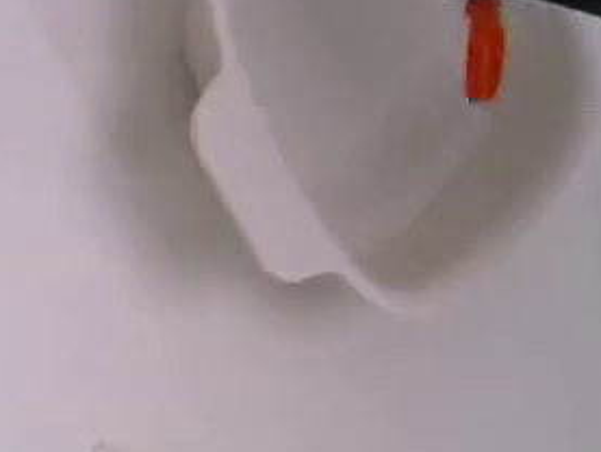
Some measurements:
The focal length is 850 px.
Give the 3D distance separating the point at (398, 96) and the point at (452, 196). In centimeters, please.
4.5 centimeters
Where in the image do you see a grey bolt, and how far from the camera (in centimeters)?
I can't answer that: there isn't a grey bolt in the photo.
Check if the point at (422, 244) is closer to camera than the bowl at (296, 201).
No
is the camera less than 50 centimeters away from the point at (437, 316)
Yes
